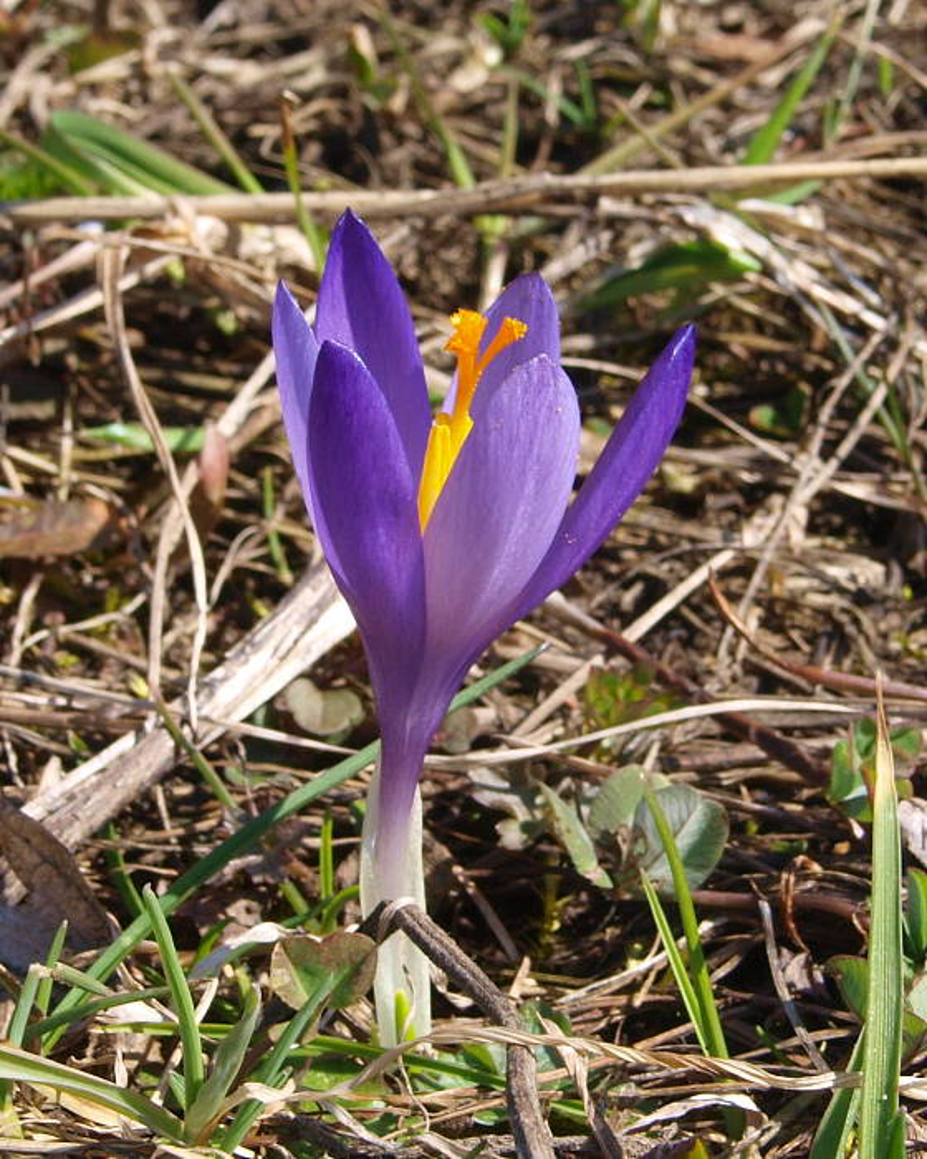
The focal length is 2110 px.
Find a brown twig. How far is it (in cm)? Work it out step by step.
Pixel: (697, 694)
Endpoints: (552, 598), (826, 780)
Span in pixels = sqrt((826 - 552)^2 + (780 - 598)^2) = 329 px
True span ≈ 4.8 cm
Depth = focal length * true span / span in pixels = 2110 * 4.8 / 329 = 30.8 cm
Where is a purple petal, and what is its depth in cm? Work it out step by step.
Pixel: (368, 519)
Endpoints: (335, 343), (394, 711)
Span in pixels = sqrt((394 - 335)^2 + (711 - 343)^2) = 373 px
True span ≈ 4.0 cm
Depth = focal length * true span / span in pixels = 2110 * 4.0 / 373 = 22.6 cm
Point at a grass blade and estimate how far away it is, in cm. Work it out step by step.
Pixel: (257, 833)
Endpoints: (55, 1012), (538, 648)
Span in pixels = sqrt((538 - 55)^2 + (1012 - 648)^2) = 605 px
True span ≈ 7.5 cm
Depth = focal length * true span / span in pixels = 2110 * 7.5 / 605 = 26.2 cm
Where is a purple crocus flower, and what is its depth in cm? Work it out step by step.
Pixel: (446, 490)
Endpoints: (419, 1027), (465, 312)
Span in pixels = sqrt((465 - 419)^2 + (1027 - 312)^2) = 716 px
True span ≈ 7.9 cm
Depth = focal length * true span / span in pixels = 2110 * 7.9 / 716 = 23.3 cm
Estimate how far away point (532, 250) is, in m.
0.422
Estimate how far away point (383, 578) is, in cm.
22.9
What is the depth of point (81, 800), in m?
0.283
